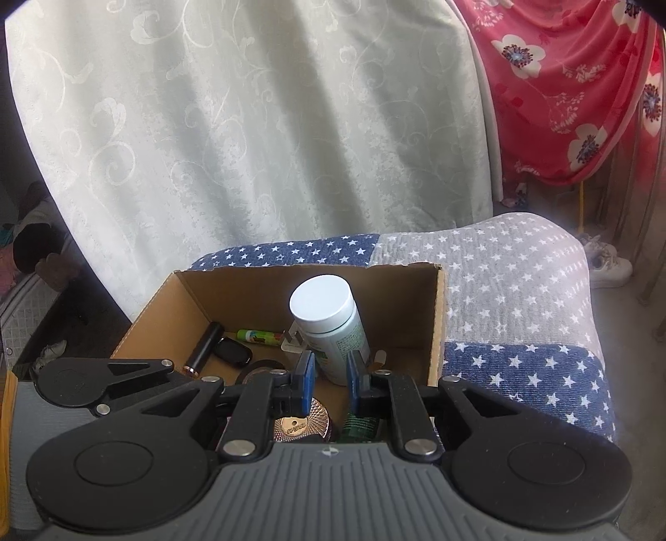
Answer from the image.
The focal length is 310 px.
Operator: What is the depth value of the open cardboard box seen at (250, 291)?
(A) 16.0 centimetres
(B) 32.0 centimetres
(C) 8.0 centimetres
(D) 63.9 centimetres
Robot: B
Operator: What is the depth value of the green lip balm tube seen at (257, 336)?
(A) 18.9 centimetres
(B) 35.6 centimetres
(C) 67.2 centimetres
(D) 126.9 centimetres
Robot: B
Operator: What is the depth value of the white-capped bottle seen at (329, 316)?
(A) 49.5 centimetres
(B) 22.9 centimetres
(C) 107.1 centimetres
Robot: B
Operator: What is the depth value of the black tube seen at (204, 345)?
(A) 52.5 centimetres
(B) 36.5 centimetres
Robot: B
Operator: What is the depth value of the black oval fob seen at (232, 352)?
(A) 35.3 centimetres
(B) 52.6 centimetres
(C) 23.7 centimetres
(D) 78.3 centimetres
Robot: A
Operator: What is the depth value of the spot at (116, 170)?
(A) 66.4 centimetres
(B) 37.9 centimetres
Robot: B
